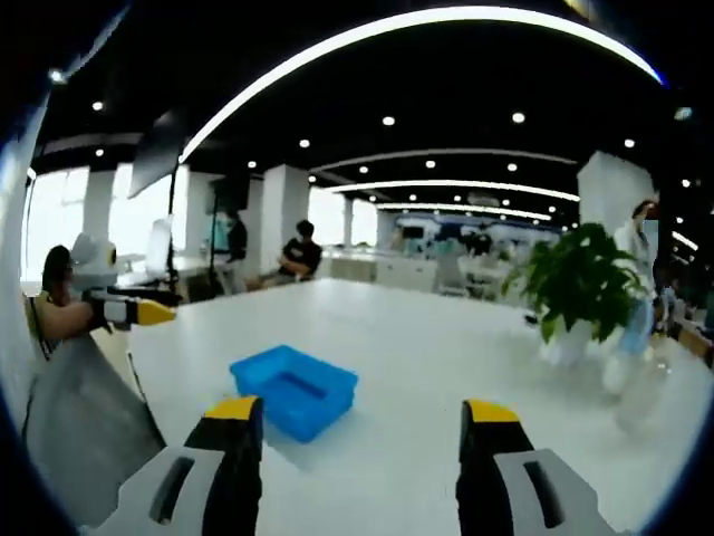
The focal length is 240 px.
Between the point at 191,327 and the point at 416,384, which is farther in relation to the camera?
the point at 191,327

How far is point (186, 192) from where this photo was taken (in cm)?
270.4

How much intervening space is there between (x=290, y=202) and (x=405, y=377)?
353.8 centimetres

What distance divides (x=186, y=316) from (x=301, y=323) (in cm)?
31.3

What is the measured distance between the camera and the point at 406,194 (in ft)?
15.372

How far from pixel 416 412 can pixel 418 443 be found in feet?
0.192

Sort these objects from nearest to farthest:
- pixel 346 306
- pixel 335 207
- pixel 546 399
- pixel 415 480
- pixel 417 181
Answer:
pixel 415 480
pixel 546 399
pixel 346 306
pixel 417 181
pixel 335 207

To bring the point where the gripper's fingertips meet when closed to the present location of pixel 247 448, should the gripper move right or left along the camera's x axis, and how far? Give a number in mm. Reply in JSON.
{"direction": "left", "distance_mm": 58}

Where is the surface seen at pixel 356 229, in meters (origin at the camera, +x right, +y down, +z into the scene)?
(-0.071, -1.179, 4.880)

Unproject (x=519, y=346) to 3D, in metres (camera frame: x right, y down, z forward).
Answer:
(0.401, 0.154, 0.482)

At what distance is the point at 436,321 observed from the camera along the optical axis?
0.630 meters

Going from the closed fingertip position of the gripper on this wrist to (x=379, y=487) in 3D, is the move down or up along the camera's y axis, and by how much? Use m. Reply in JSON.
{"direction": "down", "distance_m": 0.141}

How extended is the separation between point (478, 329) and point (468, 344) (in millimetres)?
108

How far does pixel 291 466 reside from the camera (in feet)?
0.615

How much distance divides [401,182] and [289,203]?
7.346 ft

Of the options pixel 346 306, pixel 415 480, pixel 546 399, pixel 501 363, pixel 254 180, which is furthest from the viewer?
pixel 254 180

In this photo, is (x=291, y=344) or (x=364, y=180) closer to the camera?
(x=291, y=344)

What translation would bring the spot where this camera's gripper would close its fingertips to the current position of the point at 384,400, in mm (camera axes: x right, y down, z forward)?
(32, 106, 189)

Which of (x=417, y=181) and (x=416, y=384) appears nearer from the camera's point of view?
(x=416, y=384)

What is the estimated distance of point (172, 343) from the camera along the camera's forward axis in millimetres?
359

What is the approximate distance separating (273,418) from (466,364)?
361 millimetres

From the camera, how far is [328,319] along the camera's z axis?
0.586 metres

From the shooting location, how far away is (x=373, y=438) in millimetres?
242

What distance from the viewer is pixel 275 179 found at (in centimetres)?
330.8

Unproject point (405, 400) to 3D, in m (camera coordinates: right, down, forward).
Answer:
(0.067, 0.169, 0.315)

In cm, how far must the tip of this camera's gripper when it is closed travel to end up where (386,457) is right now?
16.0

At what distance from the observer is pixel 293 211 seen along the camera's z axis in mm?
3475
